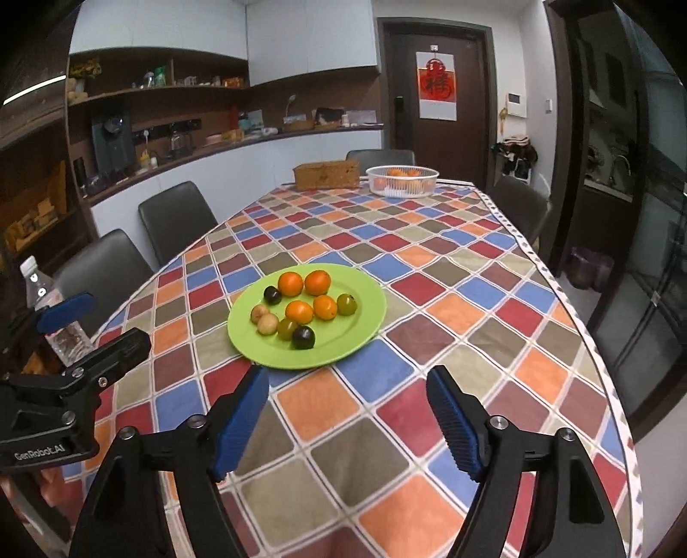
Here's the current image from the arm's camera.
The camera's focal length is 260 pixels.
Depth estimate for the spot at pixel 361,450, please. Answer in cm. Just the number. 21.2
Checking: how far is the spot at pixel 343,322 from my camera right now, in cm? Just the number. 34.8
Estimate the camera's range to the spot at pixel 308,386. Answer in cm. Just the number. 27.4
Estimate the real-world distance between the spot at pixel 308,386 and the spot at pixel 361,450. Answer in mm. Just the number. 93
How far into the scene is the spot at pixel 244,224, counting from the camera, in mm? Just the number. 730
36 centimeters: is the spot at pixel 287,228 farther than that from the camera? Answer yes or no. yes
